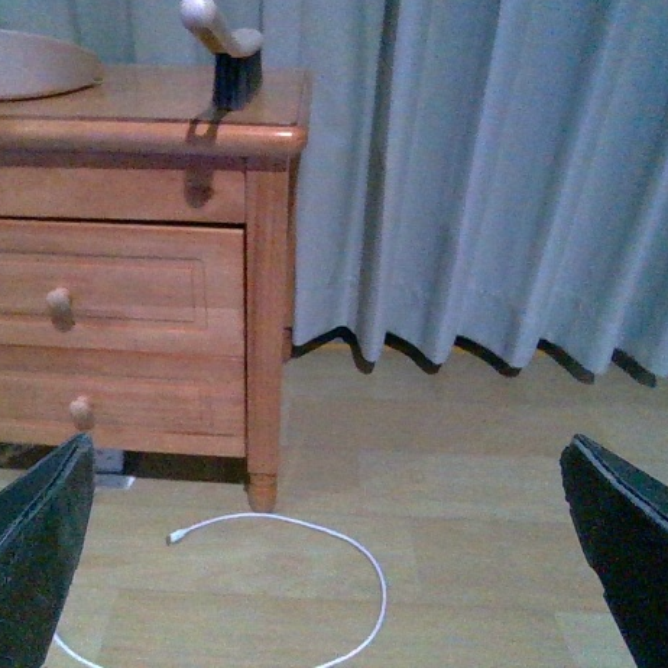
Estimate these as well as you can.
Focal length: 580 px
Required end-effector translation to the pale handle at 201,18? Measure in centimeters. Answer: The end effector reaches the pale handle at 201,18 with its fingertips after moving 6.9 cm to the left, 5.5 cm up and 43.8 cm forward.
